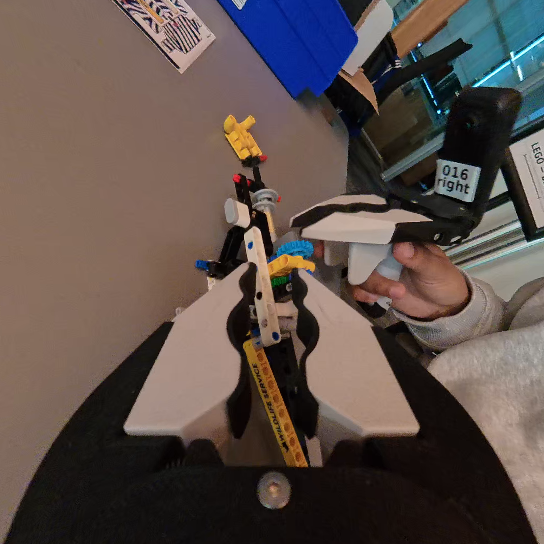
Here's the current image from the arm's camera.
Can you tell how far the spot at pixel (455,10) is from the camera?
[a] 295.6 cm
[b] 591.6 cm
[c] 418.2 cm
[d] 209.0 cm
[d] 209.0 cm
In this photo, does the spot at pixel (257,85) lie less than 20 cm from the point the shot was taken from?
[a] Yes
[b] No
[b] No
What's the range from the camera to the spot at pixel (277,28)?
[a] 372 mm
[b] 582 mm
[a] 372 mm
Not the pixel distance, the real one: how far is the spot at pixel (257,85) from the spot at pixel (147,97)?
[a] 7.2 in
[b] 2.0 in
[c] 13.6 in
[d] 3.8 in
[a] 7.2 in
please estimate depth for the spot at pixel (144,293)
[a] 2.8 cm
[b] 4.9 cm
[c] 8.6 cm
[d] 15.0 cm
[d] 15.0 cm
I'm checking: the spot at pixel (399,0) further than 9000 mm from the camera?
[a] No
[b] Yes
[a] No
